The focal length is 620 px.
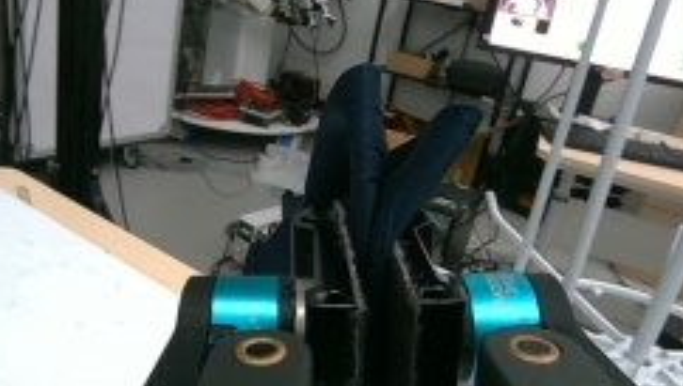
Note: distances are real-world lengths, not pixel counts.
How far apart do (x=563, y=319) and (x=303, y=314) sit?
0.035 metres

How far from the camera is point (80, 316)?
47.4 centimetres

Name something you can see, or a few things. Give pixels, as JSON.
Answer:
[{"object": "dark blue strap", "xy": [379, 176]}]

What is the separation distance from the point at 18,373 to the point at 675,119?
232.9 cm

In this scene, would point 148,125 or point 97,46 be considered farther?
point 148,125

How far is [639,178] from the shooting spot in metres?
1.298

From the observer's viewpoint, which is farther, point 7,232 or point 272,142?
point 272,142

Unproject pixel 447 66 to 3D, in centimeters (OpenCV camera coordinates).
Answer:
(49.4, -59.8, 300.2)

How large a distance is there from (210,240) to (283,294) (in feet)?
6.574

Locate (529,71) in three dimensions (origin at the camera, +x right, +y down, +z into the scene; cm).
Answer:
(87.5, -56.6, 300.1)

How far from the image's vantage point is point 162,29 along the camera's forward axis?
245.3 cm

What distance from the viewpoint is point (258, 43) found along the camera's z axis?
3.105 metres

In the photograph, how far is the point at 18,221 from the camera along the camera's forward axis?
0.599 meters

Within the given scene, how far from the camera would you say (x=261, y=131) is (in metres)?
2.876

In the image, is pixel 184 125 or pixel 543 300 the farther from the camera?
pixel 184 125

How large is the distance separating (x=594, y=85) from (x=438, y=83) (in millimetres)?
1375

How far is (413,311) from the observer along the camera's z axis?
0.082 m

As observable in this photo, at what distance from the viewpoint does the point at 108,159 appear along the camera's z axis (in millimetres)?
2463
